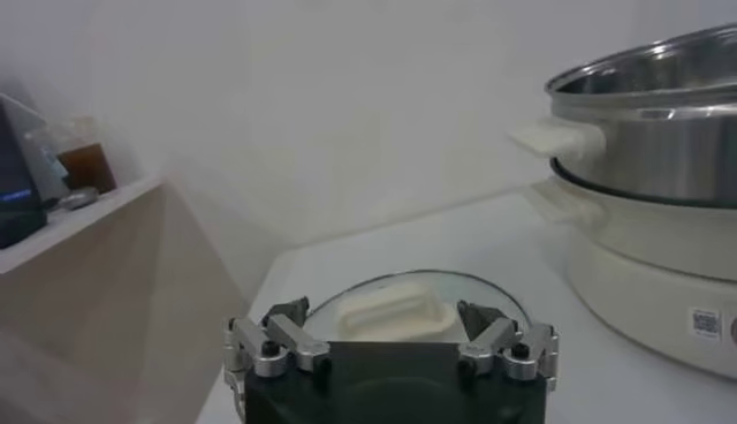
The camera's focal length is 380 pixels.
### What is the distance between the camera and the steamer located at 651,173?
Roughly 24.1 centimetres

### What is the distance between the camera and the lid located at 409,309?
Roughly 37.1 centimetres

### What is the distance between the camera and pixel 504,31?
Roughly 58.5 centimetres

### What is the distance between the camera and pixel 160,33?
Roughly 60.0 centimetres

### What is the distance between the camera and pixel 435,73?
Roughly 60.9 centimetres

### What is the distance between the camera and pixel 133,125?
Roughly 65.6 centimetres

